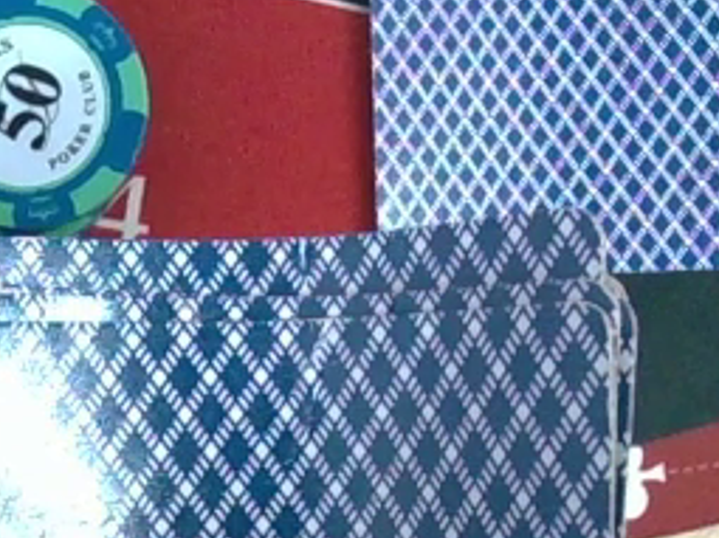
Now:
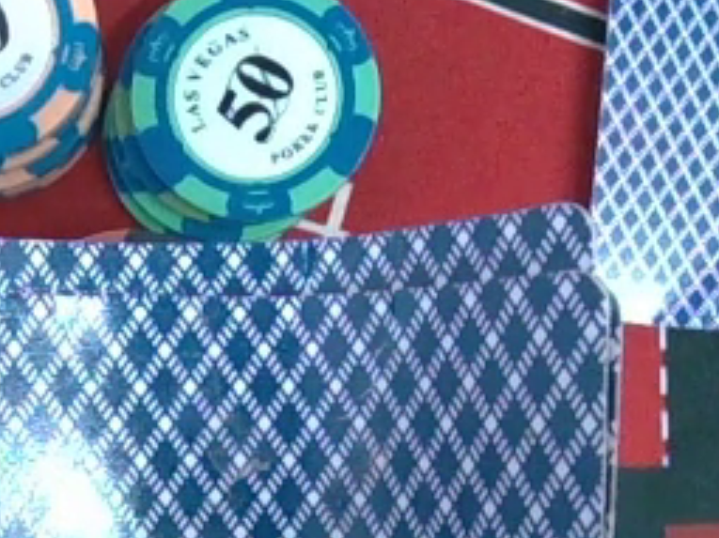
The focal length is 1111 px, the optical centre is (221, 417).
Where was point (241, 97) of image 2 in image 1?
[12, 107]
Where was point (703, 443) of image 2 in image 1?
hidden
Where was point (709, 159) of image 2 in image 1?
[489, 108]
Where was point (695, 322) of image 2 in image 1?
hidden
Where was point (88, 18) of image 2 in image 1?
out of view
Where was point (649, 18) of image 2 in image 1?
out of view
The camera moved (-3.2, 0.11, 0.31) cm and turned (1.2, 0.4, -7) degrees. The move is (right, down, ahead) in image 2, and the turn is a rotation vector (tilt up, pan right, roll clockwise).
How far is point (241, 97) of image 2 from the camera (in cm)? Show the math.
Same point in image 1: (12, 107)
Lens distortion: small
With the camera's turn undone = (12, 107) rotated by (-1.2, -0.4, 7) degrees = (43, 108)
Parallax in x = 43 − 241 = -198 px
Pixels from centre = 43 − 221 = -178 px
Depth = (focal length × move right − pixels from centre × move ahead) / parallax = (1111 × (-3.2) − (-178) × 0.31) / (-198) = (-3555.2 − (-55.18)) / (-198) = -3500.02 / (-198) = 17.7 cm
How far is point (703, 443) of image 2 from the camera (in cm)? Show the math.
Same point in image 1: hidden, so can't triangulate
Depth ≈ 18.9 cm
